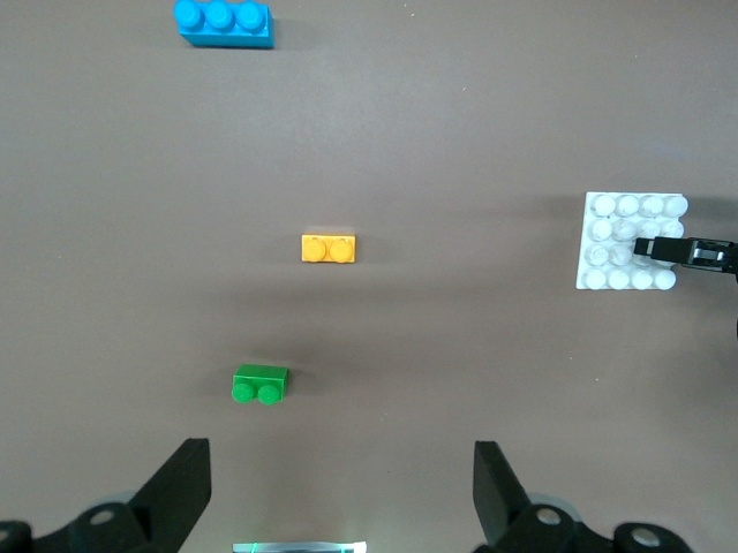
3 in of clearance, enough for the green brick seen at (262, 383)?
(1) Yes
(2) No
1

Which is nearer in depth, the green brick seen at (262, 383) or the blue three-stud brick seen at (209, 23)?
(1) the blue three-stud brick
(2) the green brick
1

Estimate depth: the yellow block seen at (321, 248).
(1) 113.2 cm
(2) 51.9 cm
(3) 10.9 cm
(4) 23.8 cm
2

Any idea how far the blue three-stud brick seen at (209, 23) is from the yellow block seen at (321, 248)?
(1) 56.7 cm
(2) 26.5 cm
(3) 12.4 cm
2

